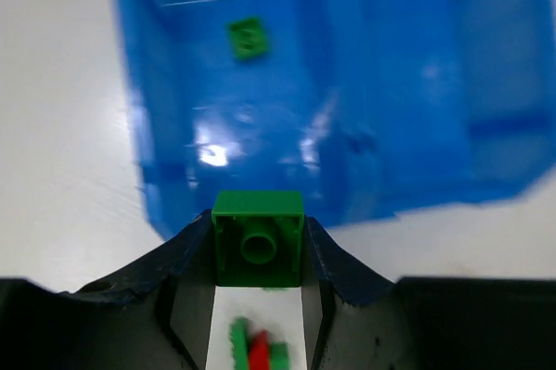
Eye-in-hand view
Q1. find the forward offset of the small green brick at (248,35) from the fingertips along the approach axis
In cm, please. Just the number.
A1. 23.8

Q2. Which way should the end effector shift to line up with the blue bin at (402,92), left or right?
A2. right

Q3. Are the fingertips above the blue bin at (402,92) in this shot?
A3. no

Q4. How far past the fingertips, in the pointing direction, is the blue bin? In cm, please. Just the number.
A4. 21.5

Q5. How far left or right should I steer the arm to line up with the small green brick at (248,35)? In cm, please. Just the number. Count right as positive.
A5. -2.0

